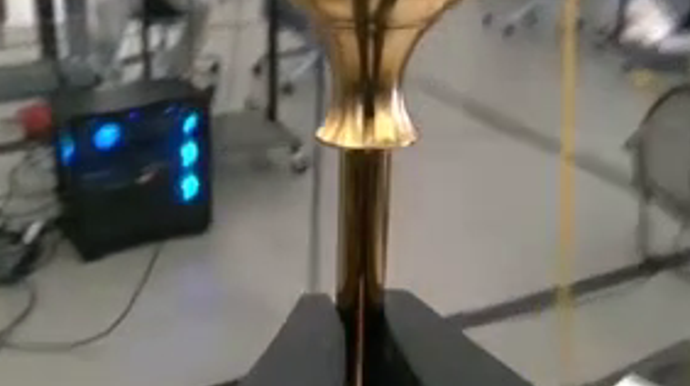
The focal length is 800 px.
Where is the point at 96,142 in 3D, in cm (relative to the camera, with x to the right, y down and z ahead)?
(-79.5, -16.0, 246.1)

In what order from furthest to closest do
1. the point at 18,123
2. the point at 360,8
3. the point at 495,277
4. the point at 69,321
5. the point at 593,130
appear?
the point at 593,130, the point at 18,123, the point at 495,277, the point at 69,321, the point at 360,8

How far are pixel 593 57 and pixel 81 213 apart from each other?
139.89 inches

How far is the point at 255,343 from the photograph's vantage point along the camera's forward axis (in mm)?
2125

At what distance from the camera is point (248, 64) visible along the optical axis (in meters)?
3.757

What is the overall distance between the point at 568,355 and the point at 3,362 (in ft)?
4.882

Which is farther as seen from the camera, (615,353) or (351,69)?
(615,353)

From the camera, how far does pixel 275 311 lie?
7.459 ft

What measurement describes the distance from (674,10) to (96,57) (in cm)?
369.2

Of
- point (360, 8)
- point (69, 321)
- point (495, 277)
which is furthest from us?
point (495, 277)

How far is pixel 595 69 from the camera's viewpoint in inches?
187.71

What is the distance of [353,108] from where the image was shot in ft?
0.299

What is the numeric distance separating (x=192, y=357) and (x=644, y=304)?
1.349 metres

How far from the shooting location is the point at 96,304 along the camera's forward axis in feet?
7.393

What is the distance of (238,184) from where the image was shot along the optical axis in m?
3.091

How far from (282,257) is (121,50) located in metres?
1.261

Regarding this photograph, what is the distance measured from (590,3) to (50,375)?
180.33 inches

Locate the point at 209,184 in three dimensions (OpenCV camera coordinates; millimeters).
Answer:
(-475, -30, 2703)

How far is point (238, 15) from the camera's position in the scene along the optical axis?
3.686 m

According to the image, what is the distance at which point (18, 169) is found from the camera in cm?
280.2

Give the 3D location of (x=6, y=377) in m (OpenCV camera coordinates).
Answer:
(-0.854, 0.465, 1.921)

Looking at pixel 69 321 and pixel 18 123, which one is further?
pixel 18 123
